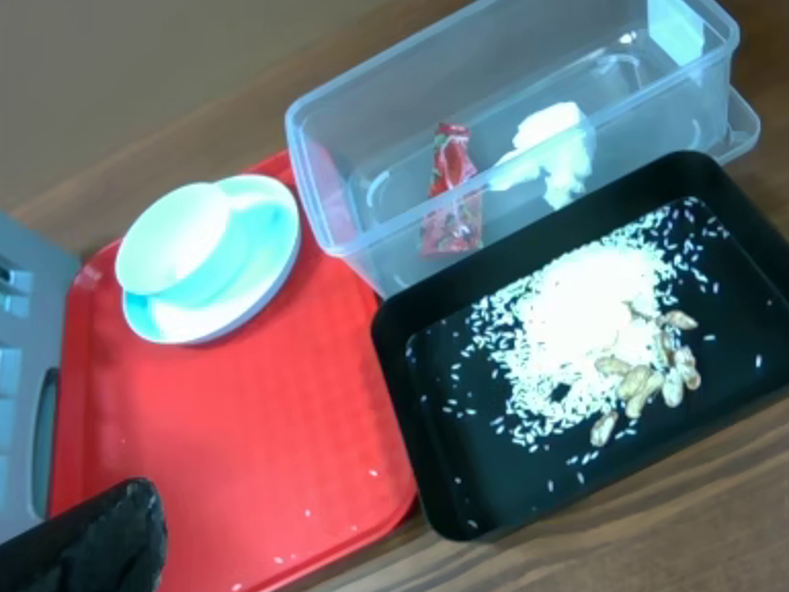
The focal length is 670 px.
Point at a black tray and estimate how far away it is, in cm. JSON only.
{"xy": [771, 314], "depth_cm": 42.0}
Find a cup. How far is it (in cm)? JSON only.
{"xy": [181, 259], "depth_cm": 55.4}
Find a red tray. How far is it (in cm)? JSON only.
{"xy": [248, 420], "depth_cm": 50.8}
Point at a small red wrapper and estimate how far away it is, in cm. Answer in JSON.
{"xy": [453, 226], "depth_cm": 45.9}
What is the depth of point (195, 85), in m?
0.781
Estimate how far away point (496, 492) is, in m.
0.416
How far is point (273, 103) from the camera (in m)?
0.742
